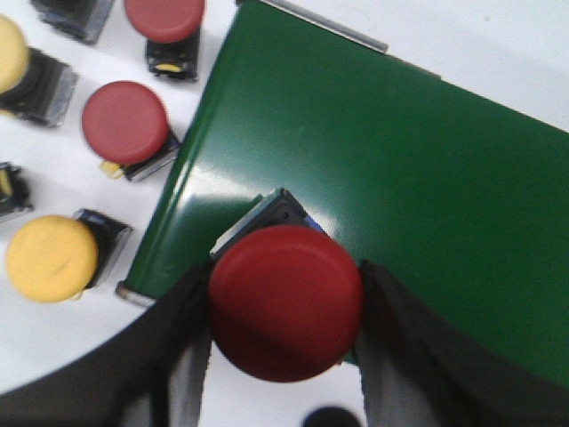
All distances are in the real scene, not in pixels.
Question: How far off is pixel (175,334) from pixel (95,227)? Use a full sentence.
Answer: The vector from pixel (95,227) to pixel (175,334) has a length of 6.8 in.

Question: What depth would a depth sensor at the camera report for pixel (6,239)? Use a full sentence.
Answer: Seen from the camera, pixel (6,239) lies at a depth of 10.3 in.

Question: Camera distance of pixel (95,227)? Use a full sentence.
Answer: The camera's distance to pixel (95,227) comes out to 9.3 in.

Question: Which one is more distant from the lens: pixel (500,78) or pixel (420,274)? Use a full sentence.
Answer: Of pixel (500,78) and pixel (420,274), the one with the larger depth is pixel (500,78).

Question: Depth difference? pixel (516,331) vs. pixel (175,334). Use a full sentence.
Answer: The difference in camera distance, pixel (516,331) minus pixel (175,334), is 5.6 in.

